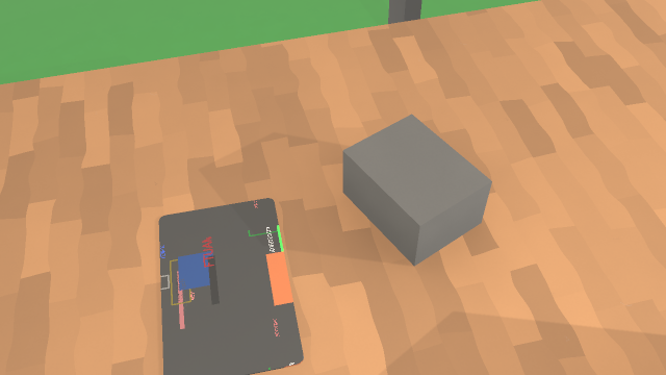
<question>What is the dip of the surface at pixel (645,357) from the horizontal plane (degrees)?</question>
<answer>0°</answer>
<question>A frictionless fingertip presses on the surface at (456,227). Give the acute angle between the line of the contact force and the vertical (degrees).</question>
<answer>90°</answer>
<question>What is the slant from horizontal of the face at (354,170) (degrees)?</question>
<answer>89°</answer>
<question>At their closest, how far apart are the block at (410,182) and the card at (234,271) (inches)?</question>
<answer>1.3 in</answer>
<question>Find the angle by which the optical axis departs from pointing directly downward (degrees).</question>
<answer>41°</answer>
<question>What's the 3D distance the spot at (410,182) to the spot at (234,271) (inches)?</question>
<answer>3.3 in</answer>
